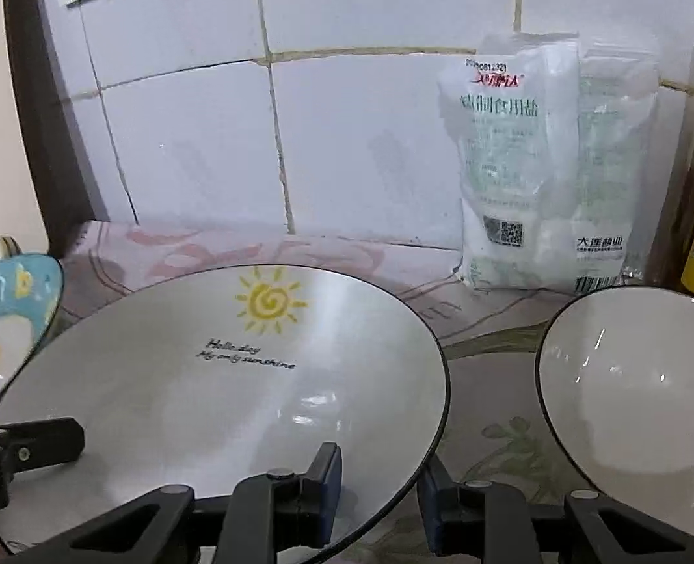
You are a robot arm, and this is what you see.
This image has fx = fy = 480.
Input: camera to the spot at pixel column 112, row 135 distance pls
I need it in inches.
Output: roughly 14.0 in
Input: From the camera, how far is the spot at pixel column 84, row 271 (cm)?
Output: roughly 34.6 cm
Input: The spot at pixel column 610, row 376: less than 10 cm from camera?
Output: no
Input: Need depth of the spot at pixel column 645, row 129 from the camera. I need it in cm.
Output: roughly 21.5 cm
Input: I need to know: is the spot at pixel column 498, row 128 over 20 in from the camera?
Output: no
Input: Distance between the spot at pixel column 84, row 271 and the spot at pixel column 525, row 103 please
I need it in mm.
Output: roughly 330 mm
